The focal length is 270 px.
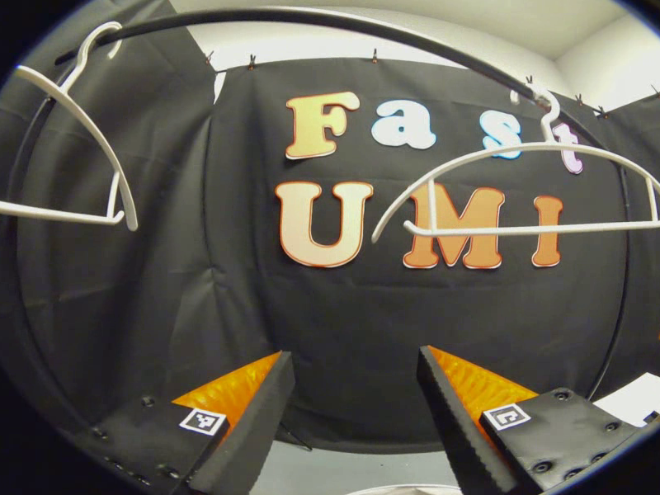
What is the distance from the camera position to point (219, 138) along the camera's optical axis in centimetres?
90.6

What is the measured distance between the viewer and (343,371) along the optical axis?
2.805 feet

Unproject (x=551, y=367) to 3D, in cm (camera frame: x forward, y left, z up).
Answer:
(61.4, -79.7, -52.8)

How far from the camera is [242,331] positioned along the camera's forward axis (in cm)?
90.0

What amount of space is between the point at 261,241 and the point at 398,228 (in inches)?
18.63

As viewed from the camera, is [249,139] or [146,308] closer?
[146,308]

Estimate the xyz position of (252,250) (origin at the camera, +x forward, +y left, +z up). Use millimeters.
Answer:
(934, 282, -14)

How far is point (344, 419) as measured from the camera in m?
0.827

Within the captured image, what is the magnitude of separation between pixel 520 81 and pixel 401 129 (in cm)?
70.8

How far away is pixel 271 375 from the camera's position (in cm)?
12.1

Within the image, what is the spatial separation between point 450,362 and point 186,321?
2.836ft

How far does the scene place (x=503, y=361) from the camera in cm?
72.6

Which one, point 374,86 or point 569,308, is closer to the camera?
point 569,308

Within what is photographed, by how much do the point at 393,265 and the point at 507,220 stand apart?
442mm

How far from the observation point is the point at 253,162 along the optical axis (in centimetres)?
92.0

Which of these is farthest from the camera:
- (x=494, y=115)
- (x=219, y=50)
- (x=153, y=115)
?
(x=219, y=50)

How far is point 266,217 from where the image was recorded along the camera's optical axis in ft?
2.962

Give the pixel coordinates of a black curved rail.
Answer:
(319, 20)
